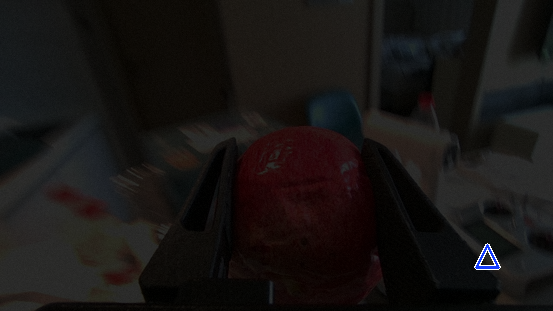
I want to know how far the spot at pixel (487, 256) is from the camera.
about 425 mm

